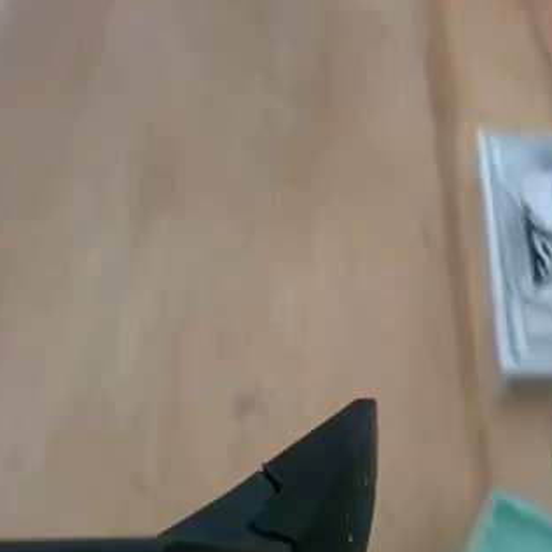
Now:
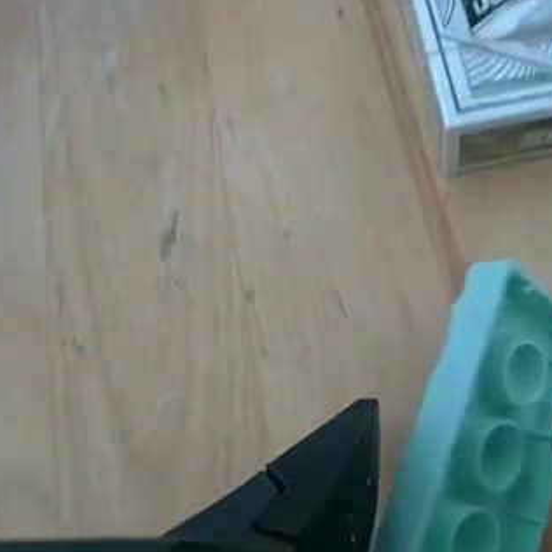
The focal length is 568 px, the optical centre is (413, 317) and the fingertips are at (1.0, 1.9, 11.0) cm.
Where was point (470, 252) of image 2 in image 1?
[498, 475]
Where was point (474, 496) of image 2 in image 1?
out of view
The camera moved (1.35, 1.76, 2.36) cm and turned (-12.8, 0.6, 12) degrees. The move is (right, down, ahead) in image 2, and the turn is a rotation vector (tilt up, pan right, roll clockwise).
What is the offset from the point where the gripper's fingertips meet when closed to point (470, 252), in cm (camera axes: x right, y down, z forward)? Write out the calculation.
Match in image 1: (498, 475)
Lens distortion: small
With the camera's turn undone = (498, 475) rotated by (12.8, -0.6, -12) degrees = (506, 325)
Shift in y = 325 − 252 = 73 px
Pixels from centre = 325 − 317 = 8 px
Depth = (focal length × move down − pixels from centre × move ahead) / shift = (568 × 1.76 − 8 × 2.36) / 73 = (999.68 − 18.88) / 73 = 980.8 / 73 = 13.4 cm
Right of the camera = (x − centre x) × depth / focal length = (470 − 413) × 13.4 / 568 = 1.3 cm
Down from the camera = (y − centre y) × depth / focal length = (252 − 317) × 13.4 / 568 = -1.5 cm
From the fingertips = (right, down, depth) − fingertips = (1.3, -1.5, 13.4) − (1.0, 1.9, 11.0) = (0.3, -3.4, 2.4) cm
Between the fingers? no
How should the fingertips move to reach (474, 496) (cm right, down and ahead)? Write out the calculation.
Match in image 1: out of view, so can't triangulate
Estimated depth ≈ 10.3 cm
Right of the camera = (x − centre x) × depth / focal length = (474 − 413) × 10.3 / 568 = 1.1 cm
Down from the camera = (y − centre y) × depth / focal length = (496 − 317) × 10.3 / 568 = 3.2 cm
From the fingertips = (right, down, depth) − fingertips = (1.1, 3.2, 10.3) − (1.0, 1.9, 11.0) = (0.1, 1.3, -0.7) cm
Between the fingers? maybe
